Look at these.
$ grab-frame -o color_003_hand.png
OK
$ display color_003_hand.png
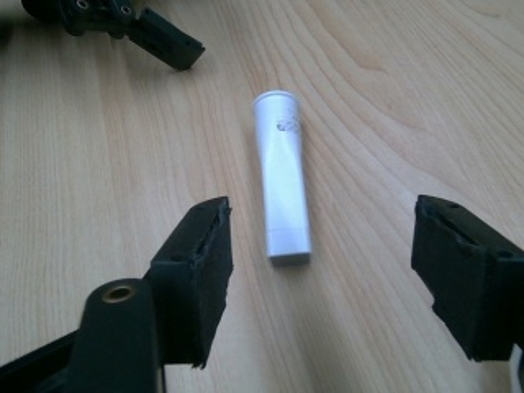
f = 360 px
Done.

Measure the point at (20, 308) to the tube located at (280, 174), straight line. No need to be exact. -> I get 14 cm.
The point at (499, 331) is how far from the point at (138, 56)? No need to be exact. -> I get 26 cm.
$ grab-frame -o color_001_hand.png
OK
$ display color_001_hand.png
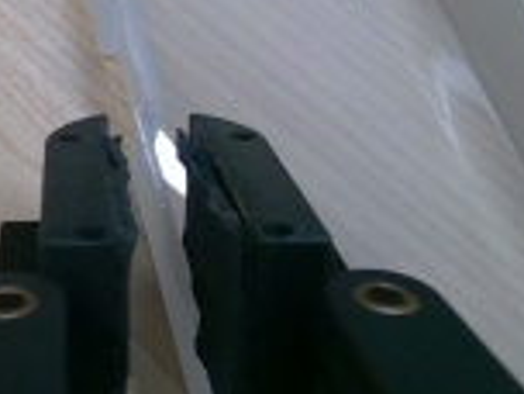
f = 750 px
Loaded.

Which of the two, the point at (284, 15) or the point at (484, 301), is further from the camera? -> Farther: the point at (284, 15)
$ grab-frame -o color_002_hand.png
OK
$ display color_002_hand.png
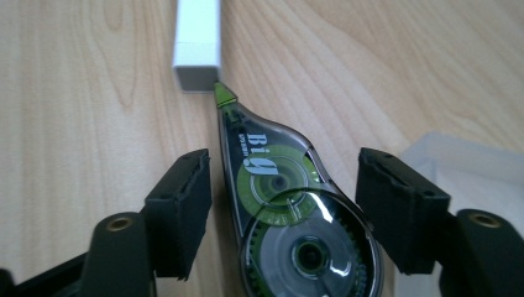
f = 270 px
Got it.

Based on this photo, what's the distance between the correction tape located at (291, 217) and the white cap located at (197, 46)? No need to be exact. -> 8 cm or so.
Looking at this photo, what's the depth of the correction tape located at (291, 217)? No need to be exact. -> Looks like 9 cm.
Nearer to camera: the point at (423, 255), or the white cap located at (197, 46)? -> Looks like the point at (423, 255).
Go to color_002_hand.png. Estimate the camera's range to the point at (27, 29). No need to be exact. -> Maybe 13 cm.
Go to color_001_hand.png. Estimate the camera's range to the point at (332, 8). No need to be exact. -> Looks like 15 cm.
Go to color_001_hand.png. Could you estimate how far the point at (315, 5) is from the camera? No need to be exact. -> Approximately 15 cm.
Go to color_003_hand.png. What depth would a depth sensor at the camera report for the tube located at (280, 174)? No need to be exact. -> It's 17 cm away.
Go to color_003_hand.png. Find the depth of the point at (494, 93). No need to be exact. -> Maybe 20 cm.
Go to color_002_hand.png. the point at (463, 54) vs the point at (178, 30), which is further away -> The point at (463, 54) is the farther one.
